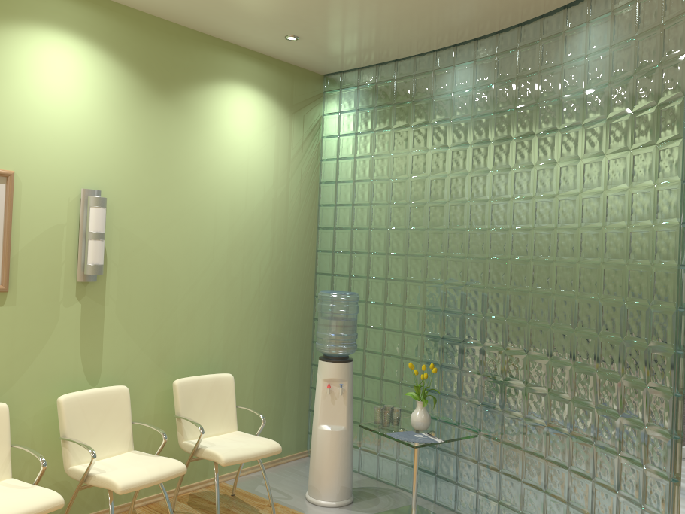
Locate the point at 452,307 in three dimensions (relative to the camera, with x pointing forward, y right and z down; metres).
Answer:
(4.83, 0.79, 0.36)

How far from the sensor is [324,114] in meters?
5.84

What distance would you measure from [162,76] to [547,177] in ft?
8.72

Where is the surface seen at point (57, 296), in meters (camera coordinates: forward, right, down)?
(4.05, -1.74, 0.24)

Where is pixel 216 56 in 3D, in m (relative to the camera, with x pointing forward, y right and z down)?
(4.92, -0.94, -1.49)

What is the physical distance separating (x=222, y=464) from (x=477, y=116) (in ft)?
9.46

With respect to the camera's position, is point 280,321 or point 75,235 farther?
point 280,321

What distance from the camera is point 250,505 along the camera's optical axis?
4695mm

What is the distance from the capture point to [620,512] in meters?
3.50

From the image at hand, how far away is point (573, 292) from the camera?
154 inches

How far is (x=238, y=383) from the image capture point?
523cm

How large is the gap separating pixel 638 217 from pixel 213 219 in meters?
2.91

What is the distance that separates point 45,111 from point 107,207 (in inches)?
27.5

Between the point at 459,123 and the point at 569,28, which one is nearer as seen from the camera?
the point at 569,28

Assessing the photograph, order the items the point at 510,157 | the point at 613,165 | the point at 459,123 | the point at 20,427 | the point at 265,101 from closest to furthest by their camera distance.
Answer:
the point at 613,165 < the point at 20,427 < the point at 510,157 < the point at 459,123 < the point at 265,101

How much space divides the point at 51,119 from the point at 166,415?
7.02ft

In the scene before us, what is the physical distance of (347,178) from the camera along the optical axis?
222 inches

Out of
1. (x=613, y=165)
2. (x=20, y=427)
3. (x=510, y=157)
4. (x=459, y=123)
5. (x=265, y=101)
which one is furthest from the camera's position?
(x=265, y=101)

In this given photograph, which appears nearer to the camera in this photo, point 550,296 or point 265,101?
point 550,296

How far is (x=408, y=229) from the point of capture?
517 centimetres

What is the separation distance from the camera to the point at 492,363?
4518 millimetres

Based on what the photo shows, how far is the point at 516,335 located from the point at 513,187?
97 centimetres

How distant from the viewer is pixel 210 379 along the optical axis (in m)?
4.75
